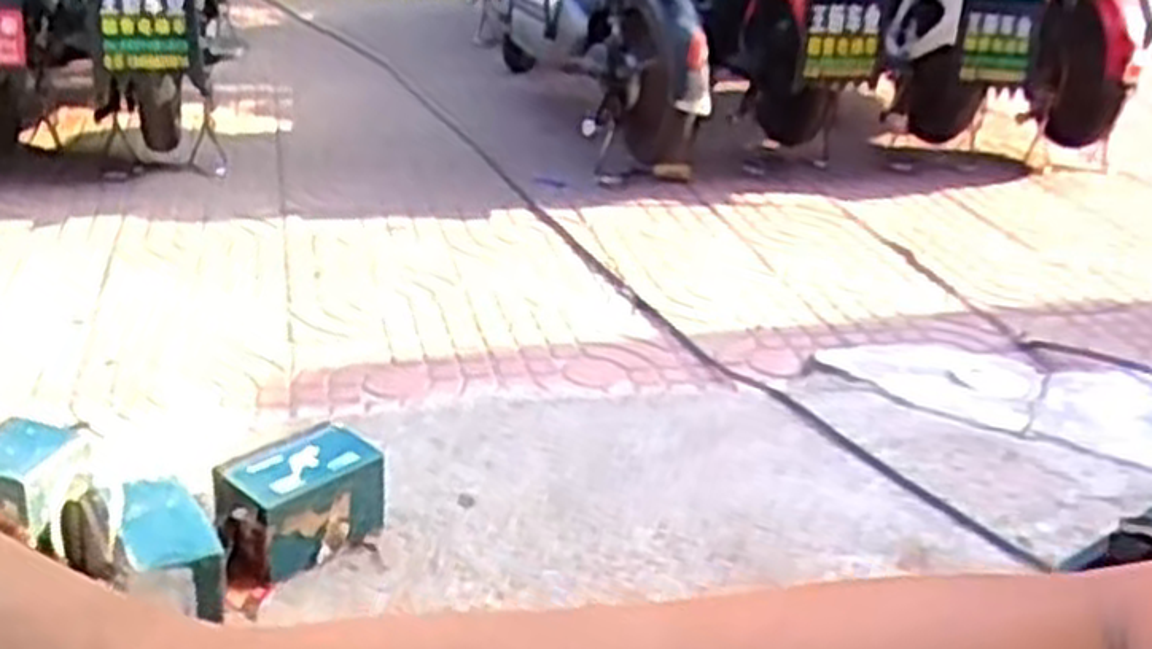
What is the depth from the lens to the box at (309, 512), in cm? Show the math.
Edge pixels: (216, 527), (385, 459)
Actual size parallel to the image plane ≈ 19.2 cm
Apparent size = √((385 − 216)² + (527 − 459)²) = 182 px
Focal length ≈ 1190 px
Distance from the camera = focal length × actual size ÷ apparent size = 1190 × 19.2 ÷ 182 = 125.5 cm
